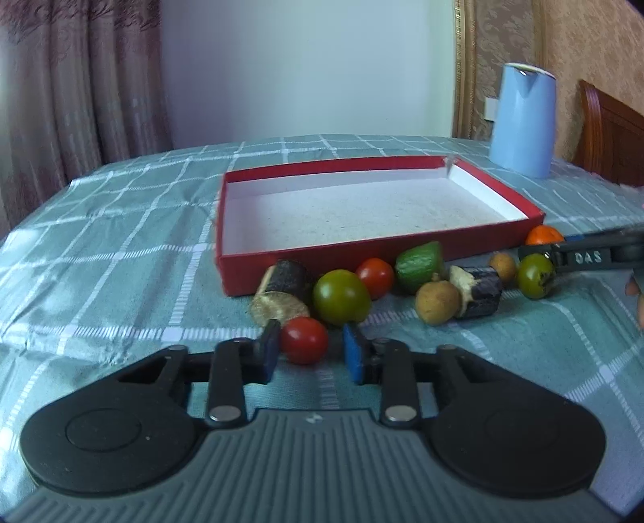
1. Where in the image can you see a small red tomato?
(x=304, y=340)
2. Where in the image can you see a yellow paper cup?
Can't see any yellow paper cup
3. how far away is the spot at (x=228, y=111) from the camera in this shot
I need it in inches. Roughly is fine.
45 inches
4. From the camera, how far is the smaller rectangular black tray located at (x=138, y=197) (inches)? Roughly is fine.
Not visible
